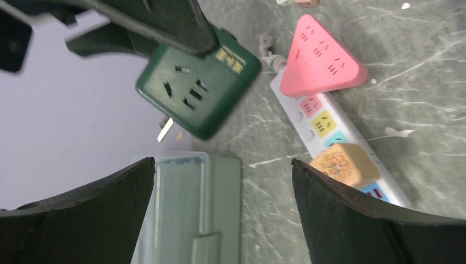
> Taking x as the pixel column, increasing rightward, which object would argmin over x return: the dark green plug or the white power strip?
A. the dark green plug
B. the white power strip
A. the dark green plug
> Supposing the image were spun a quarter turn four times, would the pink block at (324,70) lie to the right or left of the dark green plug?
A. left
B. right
B. right
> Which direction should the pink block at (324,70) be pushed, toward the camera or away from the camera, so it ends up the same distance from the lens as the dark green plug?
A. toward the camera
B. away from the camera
A. toward the camera
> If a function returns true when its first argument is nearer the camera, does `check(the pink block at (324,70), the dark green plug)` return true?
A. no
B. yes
A. no
